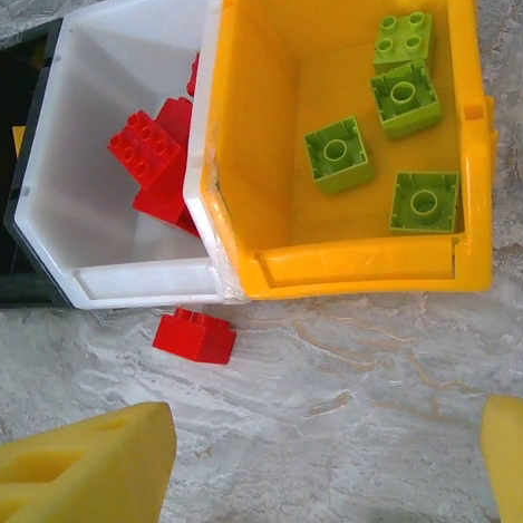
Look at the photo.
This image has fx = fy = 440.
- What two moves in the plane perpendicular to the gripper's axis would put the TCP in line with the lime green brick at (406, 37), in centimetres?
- right 4.7 centimetres, up 7.9 centimetres
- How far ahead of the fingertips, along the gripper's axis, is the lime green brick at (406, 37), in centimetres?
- 20.6 centimetres
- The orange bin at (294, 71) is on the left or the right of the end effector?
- left
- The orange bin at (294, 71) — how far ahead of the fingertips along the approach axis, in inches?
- 9.4 inches
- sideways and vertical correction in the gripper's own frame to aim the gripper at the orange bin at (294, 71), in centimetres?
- left 1.8 centimetres, up 6.0 centimetres
